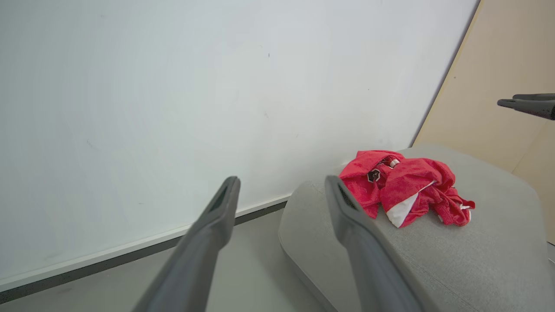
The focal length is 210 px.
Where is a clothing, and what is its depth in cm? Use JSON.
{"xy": [403, 190], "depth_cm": 41.2}
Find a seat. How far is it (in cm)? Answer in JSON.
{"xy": [477, 255], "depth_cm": 38.3}
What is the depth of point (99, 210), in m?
0.491
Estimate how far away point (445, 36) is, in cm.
113.2
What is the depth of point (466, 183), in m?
0.622
